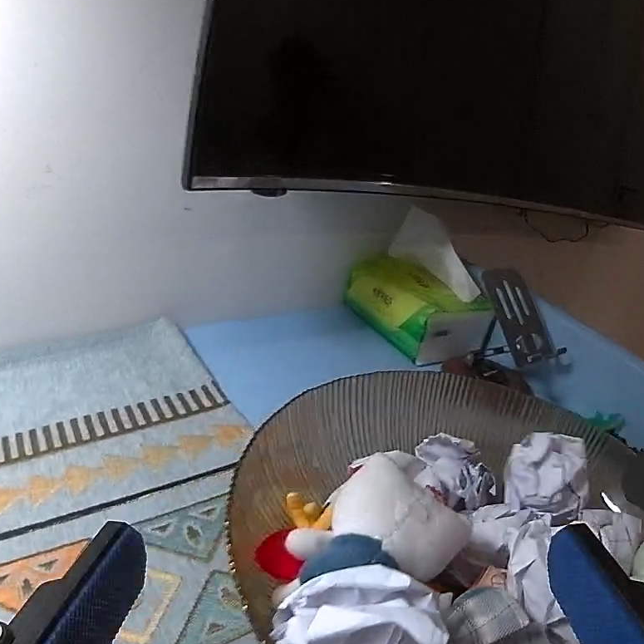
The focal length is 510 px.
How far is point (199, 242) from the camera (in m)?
0.414
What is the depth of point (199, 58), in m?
0.245
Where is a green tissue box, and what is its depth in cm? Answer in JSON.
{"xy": [415, 311], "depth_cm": 45.8}
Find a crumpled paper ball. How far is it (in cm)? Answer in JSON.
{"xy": [361, 631], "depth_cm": 12.2}
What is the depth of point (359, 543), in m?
0.185
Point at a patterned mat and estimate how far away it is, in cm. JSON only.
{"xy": [16, 494], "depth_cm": 25.3}
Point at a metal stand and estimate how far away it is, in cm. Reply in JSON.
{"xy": [518, 327], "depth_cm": 41.6}
